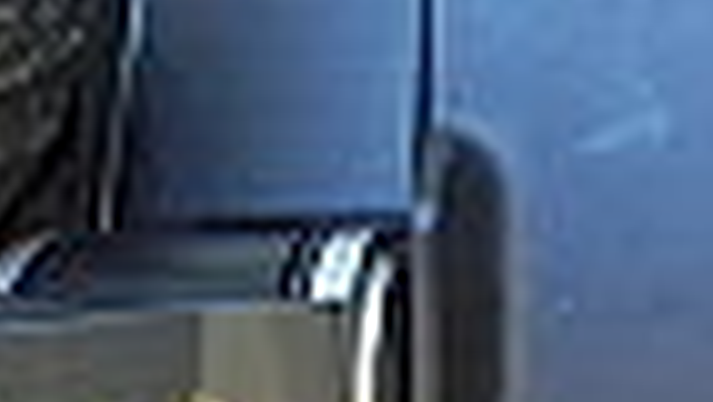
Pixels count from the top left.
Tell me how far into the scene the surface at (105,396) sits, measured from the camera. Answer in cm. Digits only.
22.0
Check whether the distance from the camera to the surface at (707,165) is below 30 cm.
No
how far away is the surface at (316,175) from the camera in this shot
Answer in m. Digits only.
0.483
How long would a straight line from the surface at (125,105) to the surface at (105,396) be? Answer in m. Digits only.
0.330
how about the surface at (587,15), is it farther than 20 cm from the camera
Yes
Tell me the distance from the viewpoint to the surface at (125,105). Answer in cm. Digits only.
52.4
